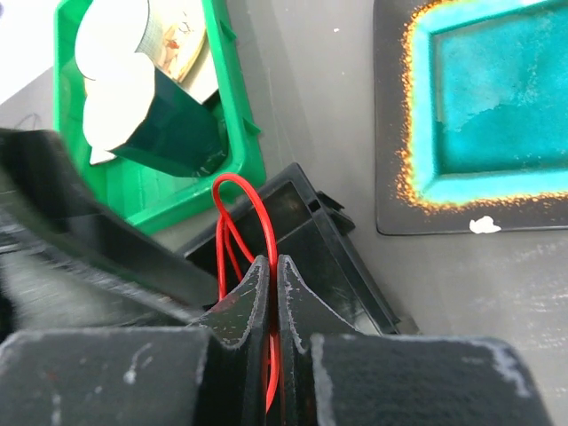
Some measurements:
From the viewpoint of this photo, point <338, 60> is 32.7 cm away.
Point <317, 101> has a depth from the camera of 32.8 cm.
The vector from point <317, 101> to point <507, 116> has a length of 15.7 cm.
